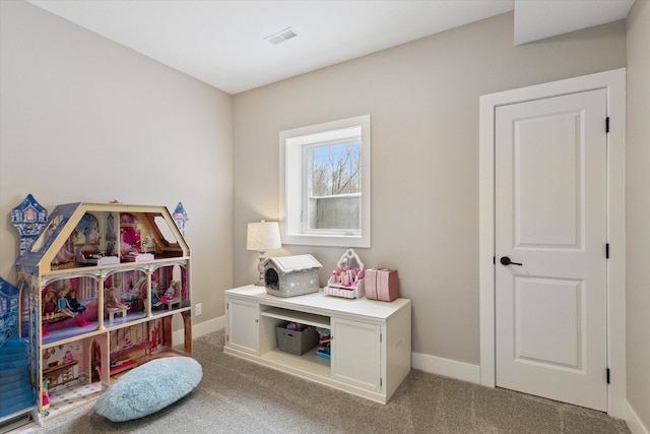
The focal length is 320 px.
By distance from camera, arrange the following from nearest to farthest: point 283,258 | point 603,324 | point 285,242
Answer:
1. point 603,324
2. point 283,258
3. point 285,242

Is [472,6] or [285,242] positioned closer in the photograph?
[472,6]

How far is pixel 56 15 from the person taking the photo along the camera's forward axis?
2248mm

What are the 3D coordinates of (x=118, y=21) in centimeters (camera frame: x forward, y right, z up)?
(233, -151, 143)

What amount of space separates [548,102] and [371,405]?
2255 mm

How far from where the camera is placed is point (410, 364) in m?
2.52

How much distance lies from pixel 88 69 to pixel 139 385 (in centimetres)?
230

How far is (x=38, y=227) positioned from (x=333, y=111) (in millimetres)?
2398

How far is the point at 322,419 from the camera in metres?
1.89

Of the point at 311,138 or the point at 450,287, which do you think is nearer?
the point at 450,287

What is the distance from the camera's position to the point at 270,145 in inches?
132

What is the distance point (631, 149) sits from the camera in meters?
1.78

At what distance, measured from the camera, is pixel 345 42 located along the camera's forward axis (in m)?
2.58

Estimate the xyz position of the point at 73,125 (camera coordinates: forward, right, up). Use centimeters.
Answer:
(234, -185, 67)

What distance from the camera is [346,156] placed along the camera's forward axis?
3.16 metres

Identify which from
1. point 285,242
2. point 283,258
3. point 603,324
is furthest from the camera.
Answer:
point 285,242

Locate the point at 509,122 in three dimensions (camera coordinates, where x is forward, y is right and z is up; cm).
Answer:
(218, 126, 65)

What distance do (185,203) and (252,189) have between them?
2.29 ft

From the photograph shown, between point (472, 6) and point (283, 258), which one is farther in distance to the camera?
point (283, 258)

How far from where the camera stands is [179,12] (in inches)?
87.7

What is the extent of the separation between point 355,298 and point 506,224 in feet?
4.00

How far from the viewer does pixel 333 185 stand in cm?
325

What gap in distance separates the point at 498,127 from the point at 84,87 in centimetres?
304
